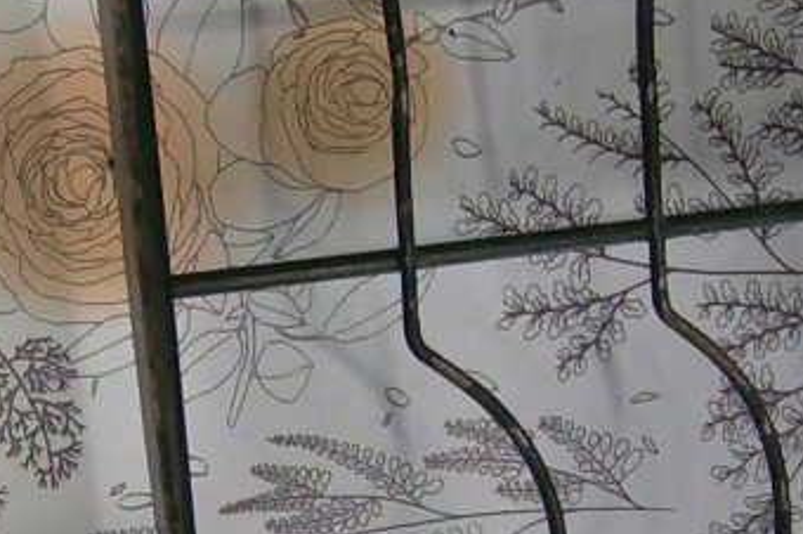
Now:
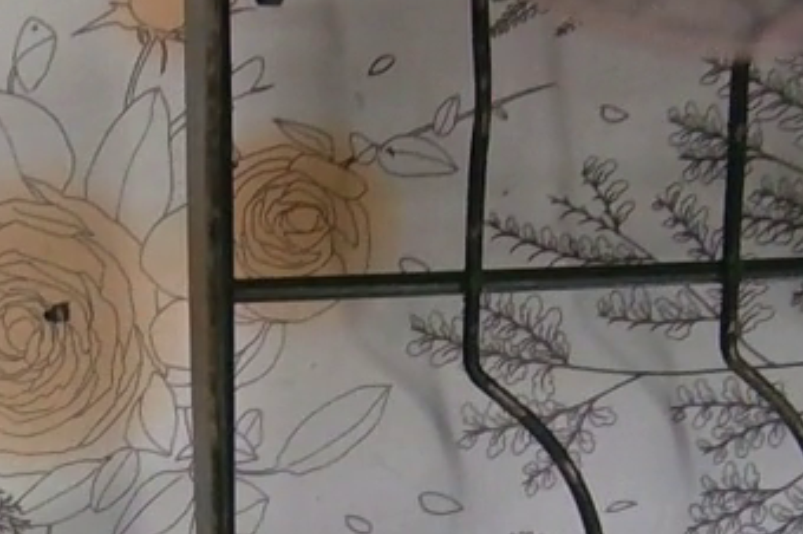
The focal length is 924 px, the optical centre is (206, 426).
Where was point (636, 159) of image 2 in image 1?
[679, 62]
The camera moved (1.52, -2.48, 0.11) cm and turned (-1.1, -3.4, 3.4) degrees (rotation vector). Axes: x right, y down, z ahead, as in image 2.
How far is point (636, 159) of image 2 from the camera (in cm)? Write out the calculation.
Same point in image 1: (679, 62)
Lens distortion: small
With the camera's turn undone = (679, 62) rotated by (1.1, 3.4, -3.4) degrees = (730, -1)
Shift in y = -1 - 159 = -160 px
Pixels from centre = -1 - 426 = -427 px
Depth = (focal length · move down - pixels from centre · move ahead) / shift = (924 · (-2.48) - (-427) · 0.11) / (-160) = (-2291.52 - (-46.97)) / (-160) = -2244.55 / (-160) = 14.0 cm
